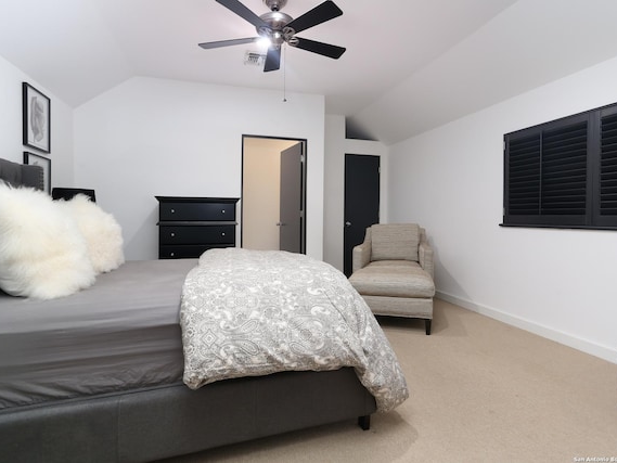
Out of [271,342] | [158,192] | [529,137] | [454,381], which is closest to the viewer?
[271,342]

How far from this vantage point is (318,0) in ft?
7.86

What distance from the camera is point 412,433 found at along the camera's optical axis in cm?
157

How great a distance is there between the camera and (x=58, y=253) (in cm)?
141

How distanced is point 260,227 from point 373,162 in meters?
2.13

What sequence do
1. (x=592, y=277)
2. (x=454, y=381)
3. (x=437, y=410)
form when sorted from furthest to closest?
(x=592, y=277)
(x=454, y=381)
(x=437, y=410)

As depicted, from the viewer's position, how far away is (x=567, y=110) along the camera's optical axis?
2.66m

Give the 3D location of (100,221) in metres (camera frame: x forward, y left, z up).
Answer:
(2.10, 1.26, 0.06)

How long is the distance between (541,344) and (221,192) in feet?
11.6

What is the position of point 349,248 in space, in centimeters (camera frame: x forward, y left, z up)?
(522, -65, -27)

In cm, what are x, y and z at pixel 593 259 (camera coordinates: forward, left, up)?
(246, -214, -21)

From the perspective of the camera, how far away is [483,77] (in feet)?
10.2

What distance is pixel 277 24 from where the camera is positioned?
2319 mm

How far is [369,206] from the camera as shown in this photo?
5.32 meters

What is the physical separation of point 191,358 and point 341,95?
3871mm

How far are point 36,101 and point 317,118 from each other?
2821 millimetres

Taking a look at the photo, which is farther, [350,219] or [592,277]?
[350,219]

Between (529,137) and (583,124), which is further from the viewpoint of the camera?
(529,137)

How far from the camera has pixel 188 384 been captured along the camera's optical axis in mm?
1239

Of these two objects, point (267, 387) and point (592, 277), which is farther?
point (592, 277)

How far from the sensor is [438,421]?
166 cm

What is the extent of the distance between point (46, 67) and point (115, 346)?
2.74 meters

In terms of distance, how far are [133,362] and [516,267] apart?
3217 millimetres
